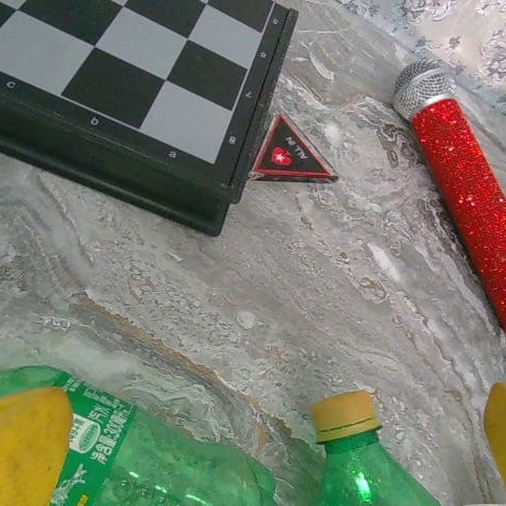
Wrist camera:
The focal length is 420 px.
Q: Is it correct to say that the yellow cap @ <343, 415> sits farther from the camera than the small triangular card @ <289, 158>?
A: No.
Q: If the camera were focused on the small triangular card @ <289, 158>, would switching to the green bottle @ <362, 477> mean focusing farther away?
A: No.
